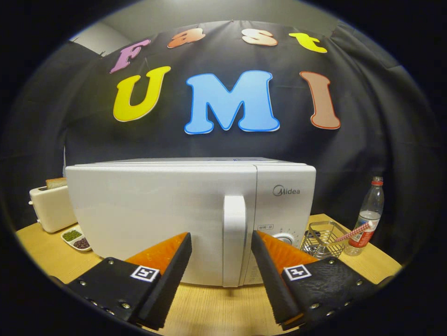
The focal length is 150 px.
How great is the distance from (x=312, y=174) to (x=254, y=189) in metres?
0.064

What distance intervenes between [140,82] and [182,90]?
0.856 feet

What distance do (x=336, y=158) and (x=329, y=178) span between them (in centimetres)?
8.9

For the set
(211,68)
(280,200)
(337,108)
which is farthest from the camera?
(211,68)

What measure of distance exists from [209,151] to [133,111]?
40.1cm

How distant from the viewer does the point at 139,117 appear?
1.753 feet

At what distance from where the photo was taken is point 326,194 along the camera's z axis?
17.96 inches

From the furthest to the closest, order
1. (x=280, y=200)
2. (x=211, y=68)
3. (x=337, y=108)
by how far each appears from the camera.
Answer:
(x=211, y=68)
(x=337, y=108)
(x=280, y=200)

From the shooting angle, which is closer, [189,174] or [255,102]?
[189,174]

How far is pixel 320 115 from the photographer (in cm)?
44.1

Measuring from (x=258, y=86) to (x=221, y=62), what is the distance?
216mm

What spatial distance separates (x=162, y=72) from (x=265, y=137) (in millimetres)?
570

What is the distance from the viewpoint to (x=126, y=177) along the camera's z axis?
0.152 metres

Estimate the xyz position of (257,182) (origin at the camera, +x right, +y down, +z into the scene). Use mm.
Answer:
(34, 16, 146)

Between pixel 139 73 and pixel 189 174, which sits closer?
pixel 189 174

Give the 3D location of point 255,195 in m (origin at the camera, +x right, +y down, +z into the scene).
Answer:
(0.032, 0.031, 0.147)

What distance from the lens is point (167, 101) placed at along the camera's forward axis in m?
0.522

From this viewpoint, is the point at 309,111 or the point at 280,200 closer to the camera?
the point at 280,200

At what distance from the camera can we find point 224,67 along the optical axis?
1.603ft

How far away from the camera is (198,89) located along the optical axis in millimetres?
503

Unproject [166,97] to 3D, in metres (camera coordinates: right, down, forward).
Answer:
(-0.229, -0.326, 0.522)

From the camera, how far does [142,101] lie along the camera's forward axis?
0.533 metres

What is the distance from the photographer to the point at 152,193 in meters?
0.151
